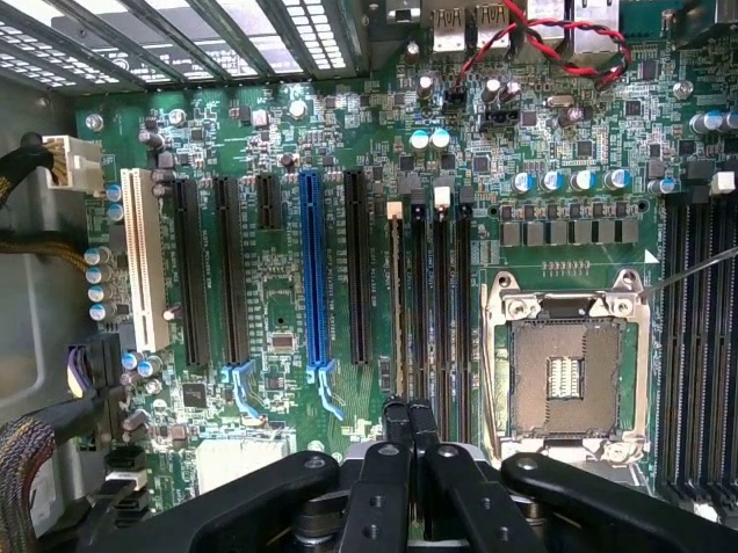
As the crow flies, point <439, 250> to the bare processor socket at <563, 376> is 8.4 cm.
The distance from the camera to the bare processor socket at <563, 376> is 21.4 cm.
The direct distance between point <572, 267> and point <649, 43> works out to 10.2 cm.
